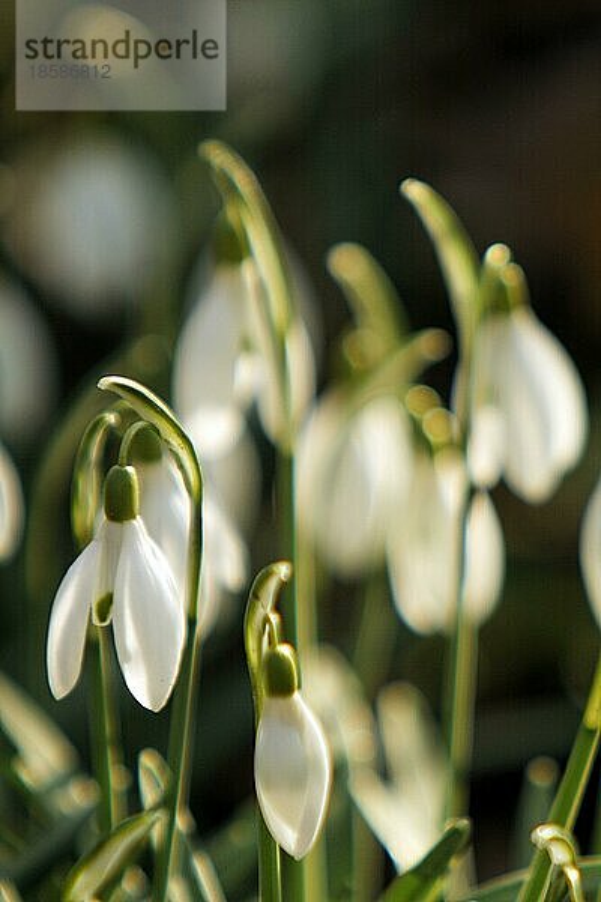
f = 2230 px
Along its longest axis, the snowdrop flower at (119, 602) measures 24 millimeters.
Along its longest axis, the translucent petal at (146, 618) measures 19 millimeters.
Along its longest axis, the white blurred flower in background at (523, 402) measures 29 millimeters.
Straight-line distance, the translucent petal at (146, 618) to the green ovary cap at (280, 671): 14 millimeters.
The white blurred flower in background at (523, 402) is approximately 14 millimeters in width.
